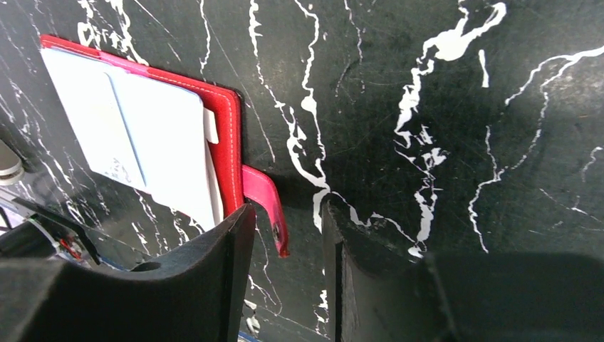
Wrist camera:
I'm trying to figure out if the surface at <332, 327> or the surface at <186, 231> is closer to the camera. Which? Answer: The surface at <332, 327>.
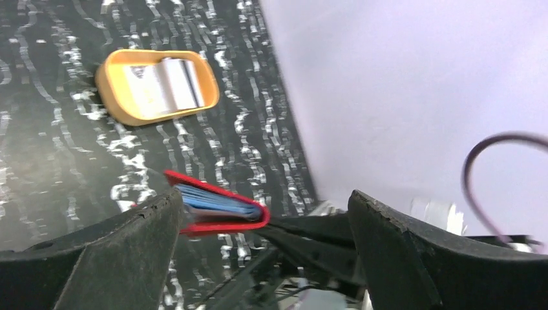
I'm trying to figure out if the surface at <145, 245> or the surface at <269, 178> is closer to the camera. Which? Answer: The surface at <145, 245>.
